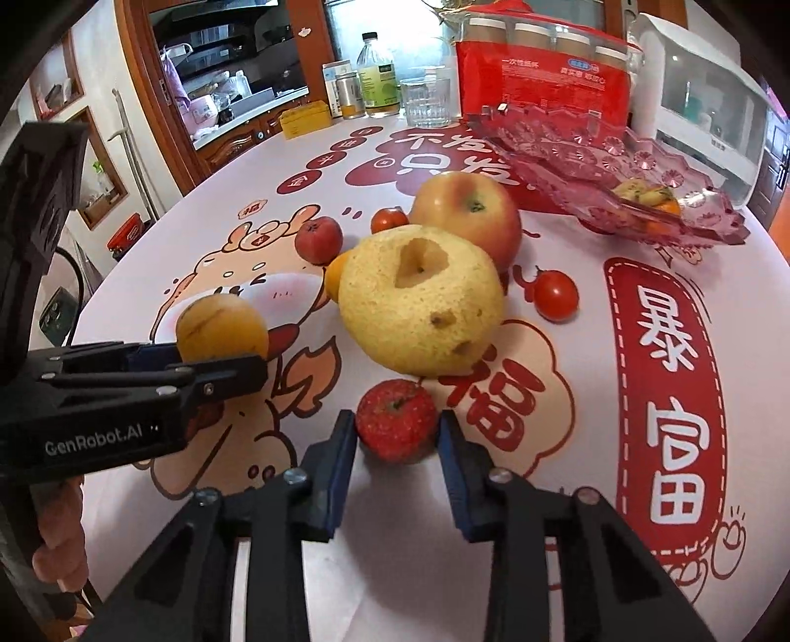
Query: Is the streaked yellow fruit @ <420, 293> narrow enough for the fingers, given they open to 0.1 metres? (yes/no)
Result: yes
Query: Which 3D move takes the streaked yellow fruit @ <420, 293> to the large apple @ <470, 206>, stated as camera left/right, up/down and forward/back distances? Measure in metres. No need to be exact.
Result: right by 0.03 metres, then up by 0.05 metres, then forward by 0.04 metres
